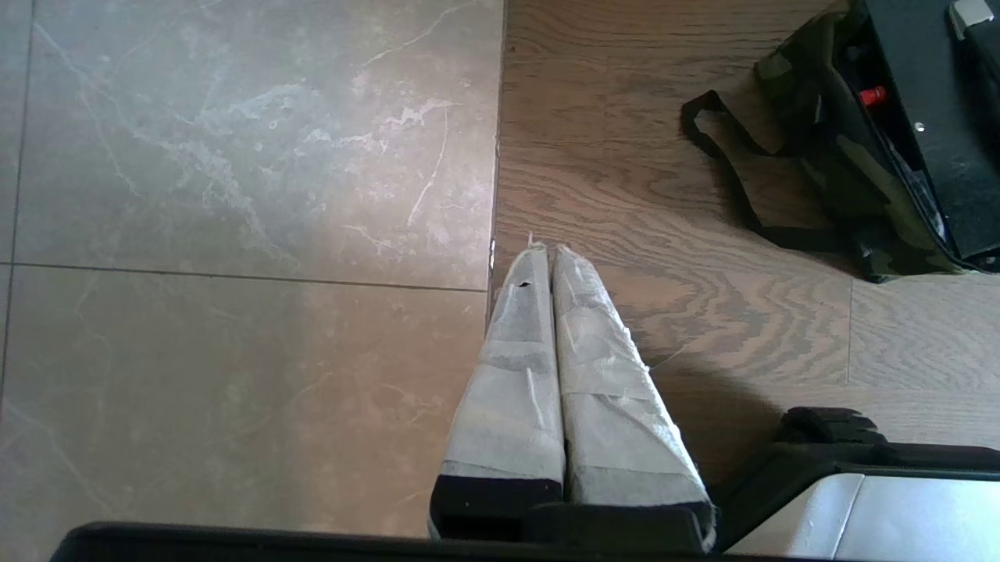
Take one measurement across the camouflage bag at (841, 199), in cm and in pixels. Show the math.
True span ≈ 28.7 cm
Opposite edges: (766, 57), (884, 279)
Span in pixels = √((884 − 766)² + (279 − 57)²) = 251 px
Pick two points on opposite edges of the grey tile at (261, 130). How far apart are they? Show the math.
True span ≈ 59.4 cm
Opposite edges: (28, 117), (495, 144)
Span in pixels = √((495 − 28)² + (144 − 117)²) = 468 px
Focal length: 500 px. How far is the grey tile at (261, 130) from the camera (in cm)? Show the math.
Depth = focal length × true span ÷ span in pixels = 500 × 59.4 ÷ 468 = 63.5 cm
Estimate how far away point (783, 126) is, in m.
0.571
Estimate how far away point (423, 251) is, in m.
0.614
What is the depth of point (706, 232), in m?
0.609
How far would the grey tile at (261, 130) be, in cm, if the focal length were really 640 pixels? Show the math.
Depth = focal length × true span ÷ span in pixels = 640 × 59.4 ÷ 468 = 81.2 cm
